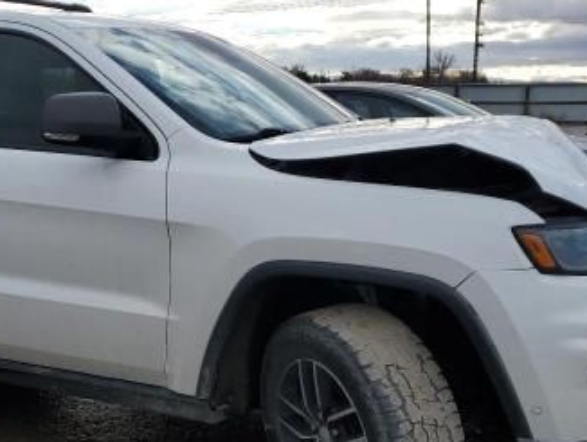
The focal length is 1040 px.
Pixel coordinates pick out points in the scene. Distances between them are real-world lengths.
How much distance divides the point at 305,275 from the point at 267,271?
4.8 inches

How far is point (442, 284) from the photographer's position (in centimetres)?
306

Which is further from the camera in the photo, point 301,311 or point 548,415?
point 301,311

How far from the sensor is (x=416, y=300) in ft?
11.4

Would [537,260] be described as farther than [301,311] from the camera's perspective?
No

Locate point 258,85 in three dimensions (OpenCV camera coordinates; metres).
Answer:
(-0.14, -0.54, 4.26)

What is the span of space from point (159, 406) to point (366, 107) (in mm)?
5833

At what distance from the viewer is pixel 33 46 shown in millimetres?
3956

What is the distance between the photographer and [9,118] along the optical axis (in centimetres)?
395

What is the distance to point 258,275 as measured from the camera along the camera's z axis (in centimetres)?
331

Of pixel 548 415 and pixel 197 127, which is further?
pixel 197 127

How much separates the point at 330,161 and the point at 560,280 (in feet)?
2.56

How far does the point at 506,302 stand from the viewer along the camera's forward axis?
2.98 meters

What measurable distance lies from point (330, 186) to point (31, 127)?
1.29m

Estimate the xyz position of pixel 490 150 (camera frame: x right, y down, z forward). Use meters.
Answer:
(0.58, -0.20, 3.16)

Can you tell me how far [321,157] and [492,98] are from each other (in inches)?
1396

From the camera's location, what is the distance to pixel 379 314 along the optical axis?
3.33m

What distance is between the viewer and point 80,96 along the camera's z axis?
343 cm

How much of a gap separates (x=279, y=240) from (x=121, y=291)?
0.68 m

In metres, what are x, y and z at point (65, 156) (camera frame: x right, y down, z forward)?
(-0.82, -0.23, 3.71)

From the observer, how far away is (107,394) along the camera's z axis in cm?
371
